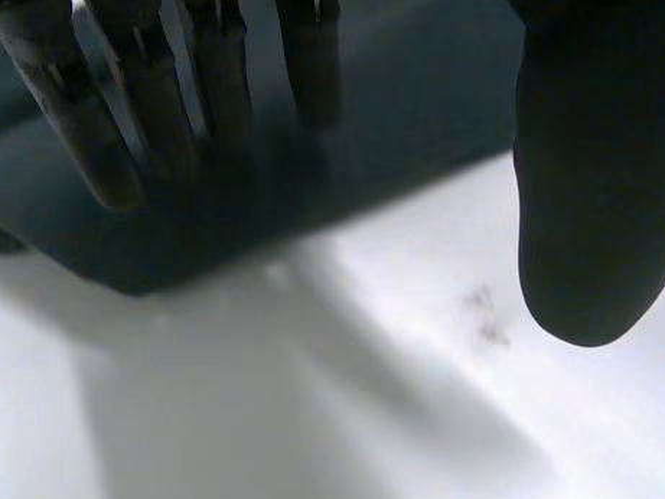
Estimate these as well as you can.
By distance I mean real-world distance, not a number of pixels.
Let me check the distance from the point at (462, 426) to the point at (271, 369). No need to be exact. Estimated: 3 in.
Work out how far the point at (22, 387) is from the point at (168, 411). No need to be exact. Just about 3 in.
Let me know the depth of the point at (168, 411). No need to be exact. Depth: 9 in.
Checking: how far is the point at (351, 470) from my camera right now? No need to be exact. Roughly 9 in.
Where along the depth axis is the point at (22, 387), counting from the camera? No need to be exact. About 10 in.
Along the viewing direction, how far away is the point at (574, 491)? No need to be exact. 8 in, roughly.
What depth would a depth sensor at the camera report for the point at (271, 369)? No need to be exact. I'd say 10 in.
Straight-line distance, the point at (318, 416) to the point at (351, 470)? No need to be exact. About 1 in.
